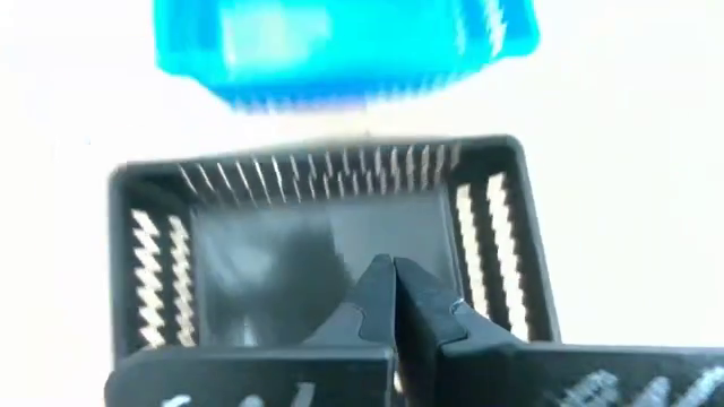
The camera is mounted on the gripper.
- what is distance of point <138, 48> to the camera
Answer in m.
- 0.181 meters.
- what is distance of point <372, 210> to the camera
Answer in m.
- 0.183 meters.
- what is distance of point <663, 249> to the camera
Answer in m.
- 0.221 meters.
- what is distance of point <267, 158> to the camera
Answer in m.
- 0.148 meters.
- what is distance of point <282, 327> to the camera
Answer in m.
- 0.172 meters.
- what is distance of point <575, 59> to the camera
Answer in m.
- 0.227 meters.
